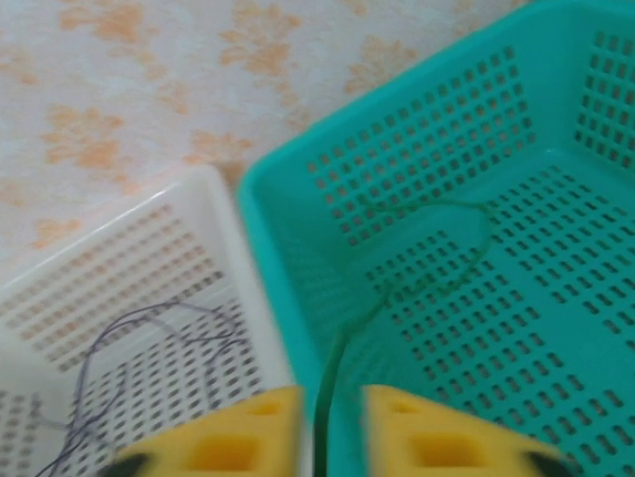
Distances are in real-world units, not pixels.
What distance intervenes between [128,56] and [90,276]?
172 mm

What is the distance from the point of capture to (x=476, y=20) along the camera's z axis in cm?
32.2

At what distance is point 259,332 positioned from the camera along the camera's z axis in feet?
0.64

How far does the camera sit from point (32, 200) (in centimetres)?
32.9

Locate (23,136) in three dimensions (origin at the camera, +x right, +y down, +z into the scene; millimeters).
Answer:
(-200, -69, 300)

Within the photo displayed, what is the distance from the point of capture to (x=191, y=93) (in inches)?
12.16

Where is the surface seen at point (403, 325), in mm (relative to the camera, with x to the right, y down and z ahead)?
(57, 58, 284)

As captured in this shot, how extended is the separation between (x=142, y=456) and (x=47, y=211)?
0.33m

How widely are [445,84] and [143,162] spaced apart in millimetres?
228

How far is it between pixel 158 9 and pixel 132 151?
101 mm

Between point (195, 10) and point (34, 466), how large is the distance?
342mm

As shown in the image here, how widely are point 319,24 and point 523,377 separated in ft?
0.86

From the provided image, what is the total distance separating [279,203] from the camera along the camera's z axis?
0.29m

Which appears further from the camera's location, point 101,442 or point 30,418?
point 30,418

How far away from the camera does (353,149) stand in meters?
0.30

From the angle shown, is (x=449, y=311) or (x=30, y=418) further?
(x=30, y=418)

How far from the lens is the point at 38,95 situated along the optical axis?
0.29 metres

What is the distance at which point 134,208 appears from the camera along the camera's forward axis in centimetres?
33.7

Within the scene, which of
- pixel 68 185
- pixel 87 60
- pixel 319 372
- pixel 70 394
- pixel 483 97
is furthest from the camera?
pixel 70 394

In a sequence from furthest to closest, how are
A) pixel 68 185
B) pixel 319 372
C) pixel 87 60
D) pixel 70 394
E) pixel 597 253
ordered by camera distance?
pixel 70 394
pixel 68 185
pixel 87 60
pixel 597 253
pixel 319 372

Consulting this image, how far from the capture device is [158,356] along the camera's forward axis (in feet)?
1.17

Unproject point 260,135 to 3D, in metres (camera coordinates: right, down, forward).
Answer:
(-0.044, -0.080, 0.340)
